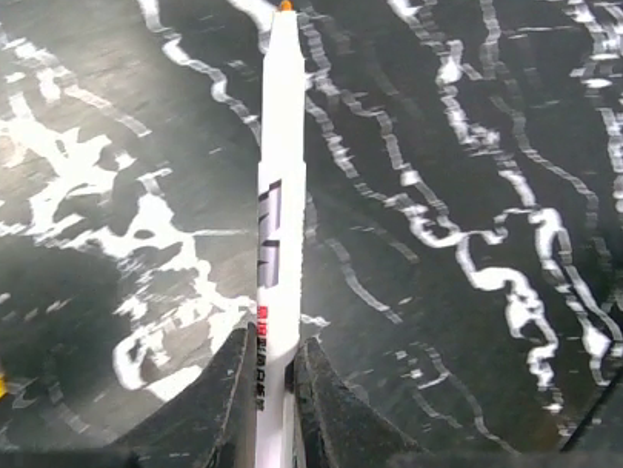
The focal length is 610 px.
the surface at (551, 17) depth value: 32.8cm
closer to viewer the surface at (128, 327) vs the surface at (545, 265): the surface at (128, 327)
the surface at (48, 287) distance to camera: 21.5cm
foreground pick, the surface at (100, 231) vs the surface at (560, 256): the surface at (100, 231)
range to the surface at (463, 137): 30.2cm
